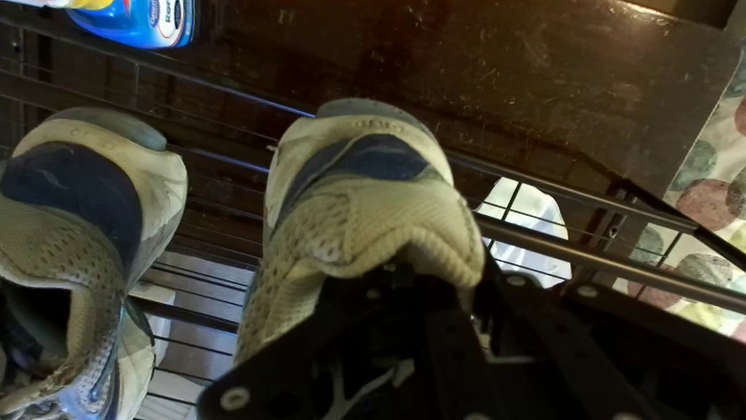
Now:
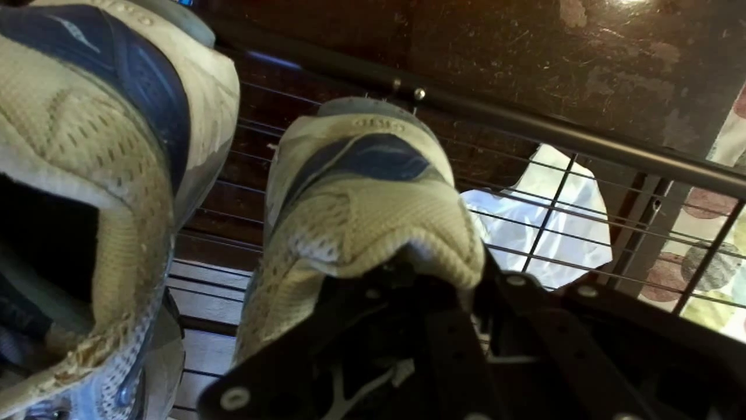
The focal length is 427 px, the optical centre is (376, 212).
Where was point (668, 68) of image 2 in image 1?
[629, 107]
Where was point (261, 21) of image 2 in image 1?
[253, 54]
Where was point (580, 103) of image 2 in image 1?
[544, 135]
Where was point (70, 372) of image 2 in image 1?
[48, 388]
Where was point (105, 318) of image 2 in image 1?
[73, 353]
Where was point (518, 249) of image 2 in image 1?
hidden
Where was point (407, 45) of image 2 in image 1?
[383, 78]
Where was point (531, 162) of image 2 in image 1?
[493, 189]
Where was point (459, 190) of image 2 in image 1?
hidden
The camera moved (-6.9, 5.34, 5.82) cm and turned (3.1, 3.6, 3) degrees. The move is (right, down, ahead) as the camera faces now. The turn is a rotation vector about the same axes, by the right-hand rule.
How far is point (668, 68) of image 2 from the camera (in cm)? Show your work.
Same point in image 1: (629, 107)
Lens distortion: small
Without the rotation = (629, 107) rotated by (-3.1, -3.6, -3) degrees = (586, 123)
Parallax in x = 586 - 668 = -82 px
Pixels from centre = 586 - 376 = 210 px
Depth = (focal length · move right - pixels from centre · move ahead) / parallax = (427 · (-6.9) - 210 · 5.82) / (-82) = (-2946.3 - 1222.2) / (-82) = -4168.5 / (-82) = 50.8 cm
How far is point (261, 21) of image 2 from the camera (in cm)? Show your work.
Same point in image 1: (253, 54)
Lens distortion: small
Without the rotation = (253, 54) rotated by (-3.1, -3.6, -3) degrees = (218, 84)
Parallax in y = 84 - 21 = 63 px
Pixels from centre = 84 - 212 = -128 px
Depth = (focal length · move down - pixels from centre · move ahead) / parallax = (427 · 5.34 - (-128) · 5.82) / 63 = (2280.18 - (-744.96)) / 63 = 3025.14 / 63 = 48.0 cm
